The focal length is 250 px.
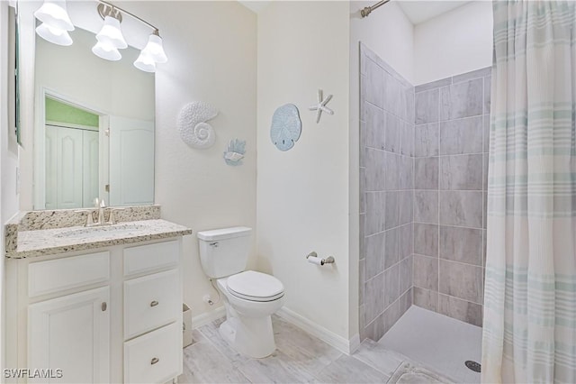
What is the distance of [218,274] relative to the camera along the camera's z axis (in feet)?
6.49

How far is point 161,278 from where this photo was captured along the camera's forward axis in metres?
1.37

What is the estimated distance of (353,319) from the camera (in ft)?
5.86

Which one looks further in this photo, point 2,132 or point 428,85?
point 428,85

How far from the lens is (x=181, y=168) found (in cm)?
196

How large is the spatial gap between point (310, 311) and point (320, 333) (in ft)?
0.57

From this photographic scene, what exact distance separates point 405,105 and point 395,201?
91 cm

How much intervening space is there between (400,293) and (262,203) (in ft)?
4.99

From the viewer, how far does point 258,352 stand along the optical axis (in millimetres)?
1710

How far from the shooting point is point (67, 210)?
148cm

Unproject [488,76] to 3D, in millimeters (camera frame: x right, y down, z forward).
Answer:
(1664, -961, 2111)

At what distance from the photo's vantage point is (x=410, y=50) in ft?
8.16

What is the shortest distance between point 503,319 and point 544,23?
131cm

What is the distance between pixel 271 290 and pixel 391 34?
7.52 feet

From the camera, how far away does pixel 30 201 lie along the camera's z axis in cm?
138

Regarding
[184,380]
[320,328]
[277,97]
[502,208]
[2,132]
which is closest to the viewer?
[2,132]

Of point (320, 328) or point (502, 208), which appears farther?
point (320, 328)

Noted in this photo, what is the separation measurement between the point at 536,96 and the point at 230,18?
88.9 inches

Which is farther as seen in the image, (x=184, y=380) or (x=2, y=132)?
(x=184, y=380)

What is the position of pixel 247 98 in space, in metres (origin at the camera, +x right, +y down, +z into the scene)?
(-0.38, -0.88, 2.39)

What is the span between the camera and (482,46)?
215 cm

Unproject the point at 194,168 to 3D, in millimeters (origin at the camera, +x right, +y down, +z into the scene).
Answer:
(-745, -191, 2031)

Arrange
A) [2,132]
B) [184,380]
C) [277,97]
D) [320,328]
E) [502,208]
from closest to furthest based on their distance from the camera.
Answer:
[2,132] < [502,208] < [184,380] < [320,328] < [277,97]
